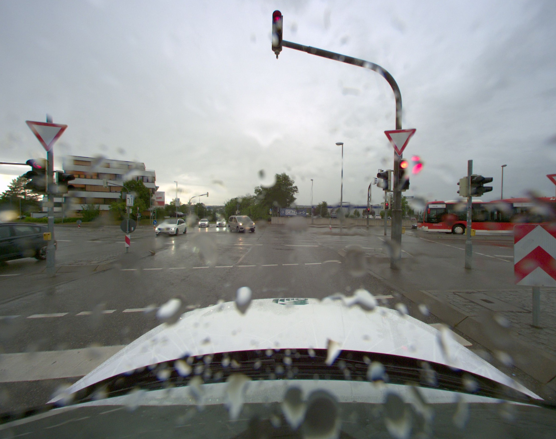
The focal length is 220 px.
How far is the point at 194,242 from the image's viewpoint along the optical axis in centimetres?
1429

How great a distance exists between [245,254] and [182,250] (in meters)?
3.83

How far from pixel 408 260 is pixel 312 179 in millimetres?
32113

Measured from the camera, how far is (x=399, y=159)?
6064mm

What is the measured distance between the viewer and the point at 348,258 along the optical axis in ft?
24.8

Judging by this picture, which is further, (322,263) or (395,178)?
(322,263)

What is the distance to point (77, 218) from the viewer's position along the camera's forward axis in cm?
5340

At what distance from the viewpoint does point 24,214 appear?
73082 mm

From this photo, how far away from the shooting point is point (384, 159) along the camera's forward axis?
6.30 m

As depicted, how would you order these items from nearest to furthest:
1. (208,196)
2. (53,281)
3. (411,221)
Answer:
(53,281) → (411,221) → (208,196)

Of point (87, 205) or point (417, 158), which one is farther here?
point (87, 205)

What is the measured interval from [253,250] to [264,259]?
9.08 feet

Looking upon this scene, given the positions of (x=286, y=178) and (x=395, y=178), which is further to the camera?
(x=286, y=178)

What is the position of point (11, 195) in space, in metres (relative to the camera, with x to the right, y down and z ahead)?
(-91.81, -8.25, 80.06)

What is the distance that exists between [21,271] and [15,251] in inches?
68.5

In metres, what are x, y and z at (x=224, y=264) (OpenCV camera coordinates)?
(-1.74, 1.45, 7.35)

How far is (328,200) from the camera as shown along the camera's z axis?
20.0 m

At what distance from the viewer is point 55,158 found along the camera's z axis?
20.0 ft

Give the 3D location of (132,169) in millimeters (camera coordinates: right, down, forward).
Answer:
(-39445, -13439, 61389)

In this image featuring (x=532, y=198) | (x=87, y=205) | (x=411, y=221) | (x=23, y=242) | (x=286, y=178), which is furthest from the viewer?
(x=87, y=205)

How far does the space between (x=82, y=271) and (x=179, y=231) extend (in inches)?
601

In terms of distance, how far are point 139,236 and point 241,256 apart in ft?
14.2

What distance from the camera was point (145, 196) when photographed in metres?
56.1
